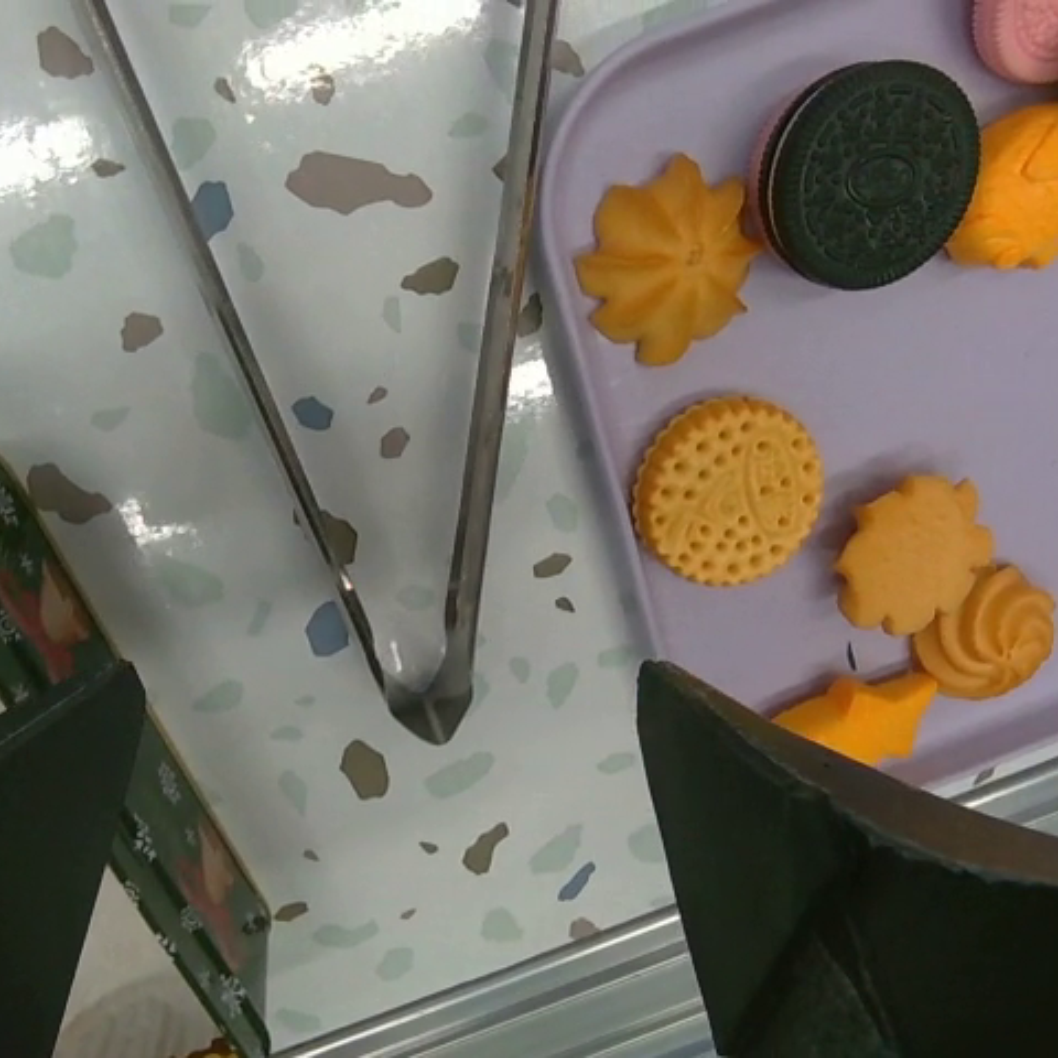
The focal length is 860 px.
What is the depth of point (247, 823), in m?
0.240
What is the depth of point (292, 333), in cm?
19.6
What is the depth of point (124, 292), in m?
0.188
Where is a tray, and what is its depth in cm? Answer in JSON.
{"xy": [984, 375], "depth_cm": 22.0}
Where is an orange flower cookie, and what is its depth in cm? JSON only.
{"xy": [666, 265], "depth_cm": 18.8}
